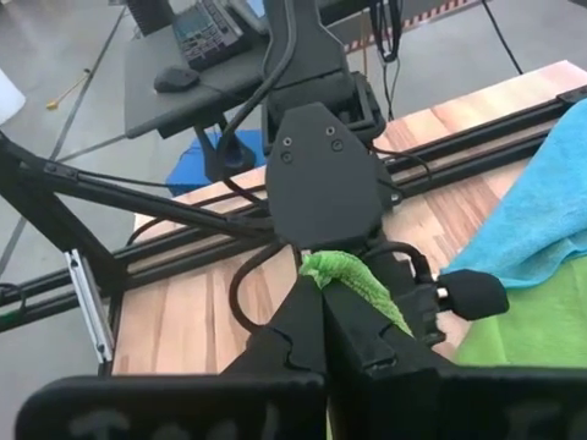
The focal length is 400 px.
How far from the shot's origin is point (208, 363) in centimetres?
46.0

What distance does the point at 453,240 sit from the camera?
489 millimetres

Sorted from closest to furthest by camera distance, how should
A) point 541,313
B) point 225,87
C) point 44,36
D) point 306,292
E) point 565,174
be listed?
point 306,292 → point 541,313 → point 565,174 → point 225,87 → point 44,36

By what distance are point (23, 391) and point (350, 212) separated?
1810 mm

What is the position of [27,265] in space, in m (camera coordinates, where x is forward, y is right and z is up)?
(2.029, -1.416, -0.244)

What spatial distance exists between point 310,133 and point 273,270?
0.339 meters

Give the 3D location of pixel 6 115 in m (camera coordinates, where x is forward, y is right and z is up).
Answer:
(3.408, -2.573, 0.940)

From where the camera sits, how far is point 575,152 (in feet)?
1.652

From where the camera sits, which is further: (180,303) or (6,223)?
(6,223)

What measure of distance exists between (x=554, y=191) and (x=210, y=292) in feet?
1.448

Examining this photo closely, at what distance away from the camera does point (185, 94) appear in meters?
0.835

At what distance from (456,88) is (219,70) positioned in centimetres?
165.2

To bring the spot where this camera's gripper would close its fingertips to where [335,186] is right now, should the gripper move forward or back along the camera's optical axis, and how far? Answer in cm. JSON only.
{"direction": "forward", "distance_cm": 10.0}

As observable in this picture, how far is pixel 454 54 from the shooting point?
234.5cm

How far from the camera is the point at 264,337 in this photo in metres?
0.068

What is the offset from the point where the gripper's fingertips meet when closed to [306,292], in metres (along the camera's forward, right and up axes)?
(-0.018, -0.002, 0.002)

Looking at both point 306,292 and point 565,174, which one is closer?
point 306,292

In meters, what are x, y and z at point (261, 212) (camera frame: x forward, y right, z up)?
(0.585, -0.048, 0.012)

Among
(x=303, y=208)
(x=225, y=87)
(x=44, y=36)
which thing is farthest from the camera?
(x=44, y=36)

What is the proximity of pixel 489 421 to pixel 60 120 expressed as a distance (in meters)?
3.669

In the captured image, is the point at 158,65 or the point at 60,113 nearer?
the point at 158,65

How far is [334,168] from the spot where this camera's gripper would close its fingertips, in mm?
112

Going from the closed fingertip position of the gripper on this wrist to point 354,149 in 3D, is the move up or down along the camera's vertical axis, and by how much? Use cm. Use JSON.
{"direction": "up", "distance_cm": 5.6}

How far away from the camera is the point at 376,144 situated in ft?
2.122

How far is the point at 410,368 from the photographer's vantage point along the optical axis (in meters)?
0.060

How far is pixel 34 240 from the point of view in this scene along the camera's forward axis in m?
2.180

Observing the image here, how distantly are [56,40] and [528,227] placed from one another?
565.3 cm
